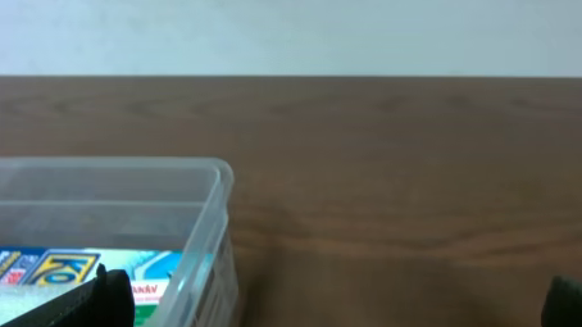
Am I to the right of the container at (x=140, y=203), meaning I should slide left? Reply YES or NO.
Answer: YES.
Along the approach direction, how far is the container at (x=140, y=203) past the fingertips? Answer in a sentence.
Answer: Looking down the gripper's axis, the fingertips are behind the container at (x=140, y=203) by 0.161 meters.
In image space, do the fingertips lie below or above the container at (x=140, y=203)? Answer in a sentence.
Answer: The fingertips appear below the container at (x=140, y=203) in the shot.
